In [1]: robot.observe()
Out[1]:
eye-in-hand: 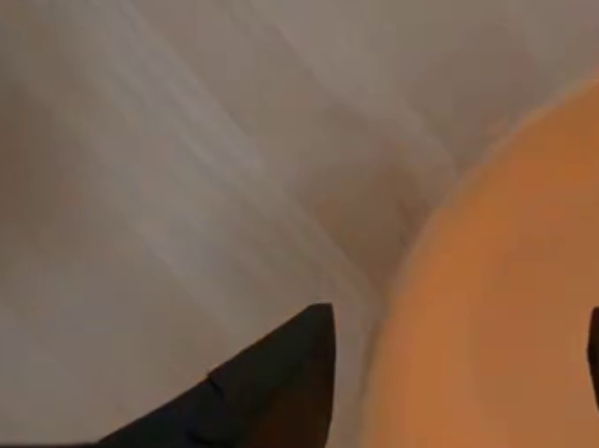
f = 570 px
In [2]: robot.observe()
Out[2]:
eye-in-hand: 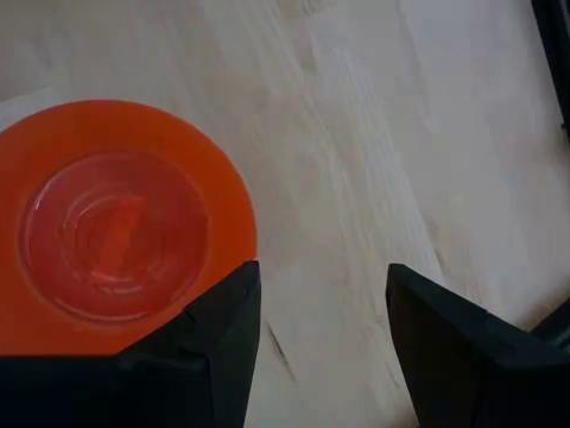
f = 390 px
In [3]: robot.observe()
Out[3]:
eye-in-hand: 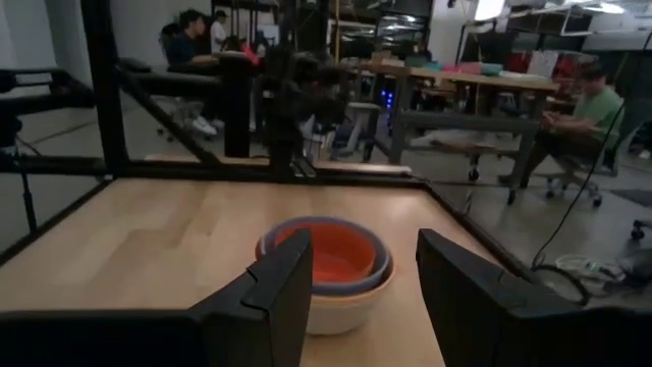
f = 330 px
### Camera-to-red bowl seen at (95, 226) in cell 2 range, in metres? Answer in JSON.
{"value_m": 0.193}

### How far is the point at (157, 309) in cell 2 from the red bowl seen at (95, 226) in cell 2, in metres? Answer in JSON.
{"value_m": 0.054}

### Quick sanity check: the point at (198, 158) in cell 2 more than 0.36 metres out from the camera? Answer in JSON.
{"value": false}

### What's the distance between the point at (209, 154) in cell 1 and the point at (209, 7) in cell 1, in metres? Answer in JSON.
{"value_m": 0.041}

